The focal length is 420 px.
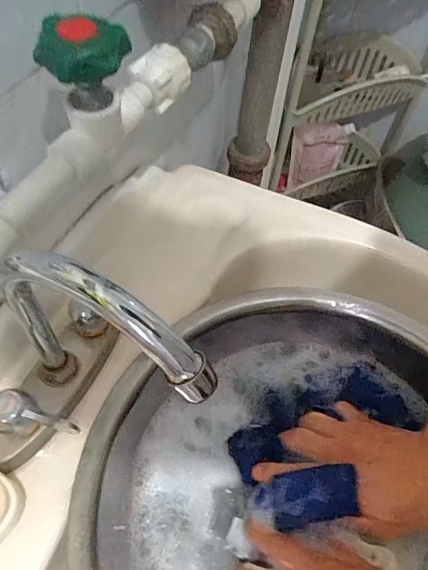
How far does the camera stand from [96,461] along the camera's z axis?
35.6 centimetres

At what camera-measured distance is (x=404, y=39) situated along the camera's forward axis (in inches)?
44.73

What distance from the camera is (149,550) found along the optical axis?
393mm

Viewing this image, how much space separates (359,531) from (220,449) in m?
0.142

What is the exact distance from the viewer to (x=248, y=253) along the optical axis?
0.498m

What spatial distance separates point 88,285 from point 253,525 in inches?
11.07

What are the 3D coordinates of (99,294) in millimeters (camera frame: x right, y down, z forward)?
(-54, 4, 202)

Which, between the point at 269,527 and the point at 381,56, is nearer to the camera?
the point at 269,527

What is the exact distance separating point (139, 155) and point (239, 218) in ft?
0.456

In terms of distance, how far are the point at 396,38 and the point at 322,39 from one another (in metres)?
0.229

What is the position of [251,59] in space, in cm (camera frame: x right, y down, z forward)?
(5.2, -31.6, 59.5)

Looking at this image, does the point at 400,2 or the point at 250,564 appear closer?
the point at 250,564

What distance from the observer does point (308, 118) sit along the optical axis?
3.286 feet

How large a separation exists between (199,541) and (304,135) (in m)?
0.998

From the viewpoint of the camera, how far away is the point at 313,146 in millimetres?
1161

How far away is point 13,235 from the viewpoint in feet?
0.831

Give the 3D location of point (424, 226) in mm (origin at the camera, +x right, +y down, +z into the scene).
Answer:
(507, -141, 1021)

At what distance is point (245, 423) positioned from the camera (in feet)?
1.452

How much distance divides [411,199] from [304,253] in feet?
2.027

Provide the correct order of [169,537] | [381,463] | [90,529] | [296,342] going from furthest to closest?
[296,342]
[169,537]
[381,463]
[90,529]

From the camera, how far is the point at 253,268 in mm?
500

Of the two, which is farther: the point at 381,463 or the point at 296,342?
the point at 296,342

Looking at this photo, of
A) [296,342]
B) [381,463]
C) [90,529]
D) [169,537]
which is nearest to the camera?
[90,529]
